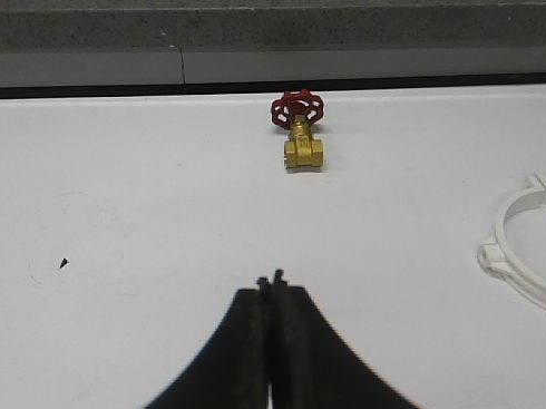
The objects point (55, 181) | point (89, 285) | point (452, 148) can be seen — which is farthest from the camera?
point (452, 148)

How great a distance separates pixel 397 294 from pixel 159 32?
1.095 ft

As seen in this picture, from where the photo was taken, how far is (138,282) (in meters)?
0.41

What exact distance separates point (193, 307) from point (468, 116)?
1.144 ft

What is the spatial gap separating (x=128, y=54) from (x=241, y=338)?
0.51 meters

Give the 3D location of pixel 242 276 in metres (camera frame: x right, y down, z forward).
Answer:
(-0.023, 0.055, 0.413)

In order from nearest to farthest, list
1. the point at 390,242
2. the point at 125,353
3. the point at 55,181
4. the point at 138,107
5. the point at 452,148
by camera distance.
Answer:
the point at 125,353 → the point at 390,242 → the point at 55,181 → the point at 452,148 → the point at 138,107

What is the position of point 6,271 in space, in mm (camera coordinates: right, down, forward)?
(-201, 50, 413)

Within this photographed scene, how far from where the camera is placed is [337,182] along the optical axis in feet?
1.61

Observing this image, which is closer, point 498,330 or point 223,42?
point 498,330

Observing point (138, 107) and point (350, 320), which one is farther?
point (138, 107)

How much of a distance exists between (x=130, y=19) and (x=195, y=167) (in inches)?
6.16

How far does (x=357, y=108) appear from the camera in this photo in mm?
571

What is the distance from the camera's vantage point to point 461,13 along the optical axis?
53.1cm

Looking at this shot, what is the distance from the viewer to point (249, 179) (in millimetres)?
492

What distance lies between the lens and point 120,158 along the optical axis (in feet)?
1.67

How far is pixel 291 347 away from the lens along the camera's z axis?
0.09m

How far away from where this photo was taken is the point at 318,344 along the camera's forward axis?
3.71 inches

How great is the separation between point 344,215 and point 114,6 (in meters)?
0.29

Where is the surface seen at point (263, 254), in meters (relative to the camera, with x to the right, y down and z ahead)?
(-0.007, 0.039, 0.429)

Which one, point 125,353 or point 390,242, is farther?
point 390,242

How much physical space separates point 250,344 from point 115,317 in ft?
1.03

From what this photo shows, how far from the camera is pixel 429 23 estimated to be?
538 millimetres
